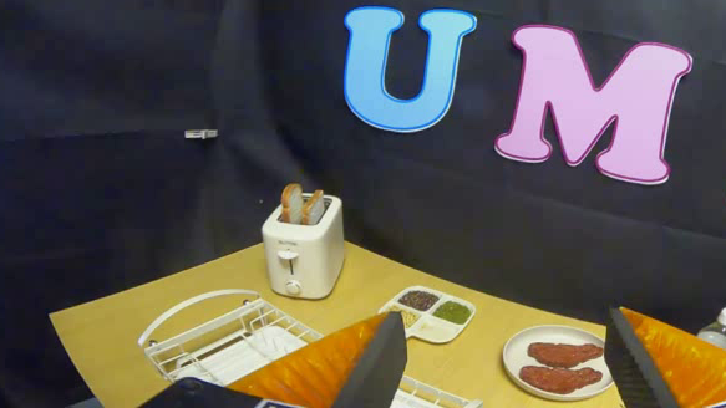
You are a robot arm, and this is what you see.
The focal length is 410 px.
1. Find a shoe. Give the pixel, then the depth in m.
I'd need a view that shows the shoe, and this one doesn't.
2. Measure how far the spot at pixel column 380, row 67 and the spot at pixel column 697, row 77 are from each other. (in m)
0.635 m
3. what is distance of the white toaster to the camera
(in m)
0.713 m
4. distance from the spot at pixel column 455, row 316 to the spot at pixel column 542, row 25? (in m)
0.624 m
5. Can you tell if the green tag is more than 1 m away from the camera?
I don't see any green tag in this image.
